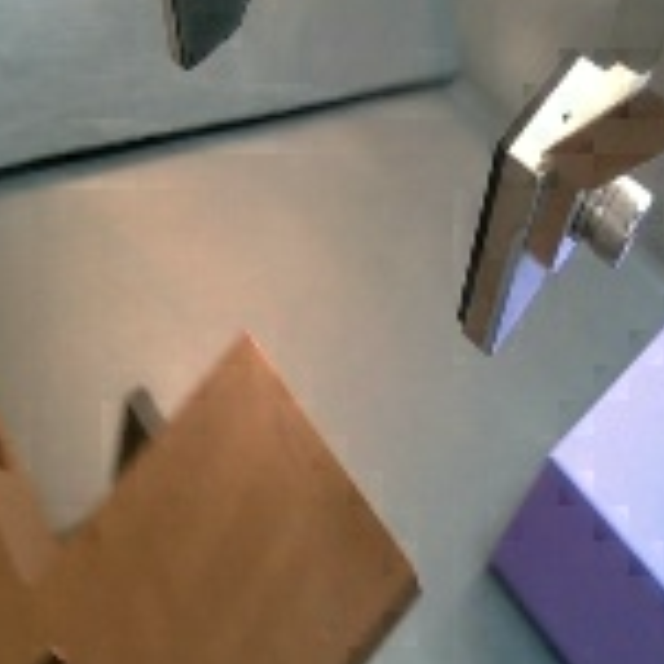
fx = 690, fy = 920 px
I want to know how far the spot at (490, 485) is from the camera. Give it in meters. Estimated at 0.317 m.
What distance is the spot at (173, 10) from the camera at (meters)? Looks like 0.148 m.
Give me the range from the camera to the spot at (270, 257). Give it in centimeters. The depth is 35.5 cm.
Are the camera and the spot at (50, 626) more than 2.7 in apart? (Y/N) Y.
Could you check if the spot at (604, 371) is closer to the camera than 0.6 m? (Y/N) Y.
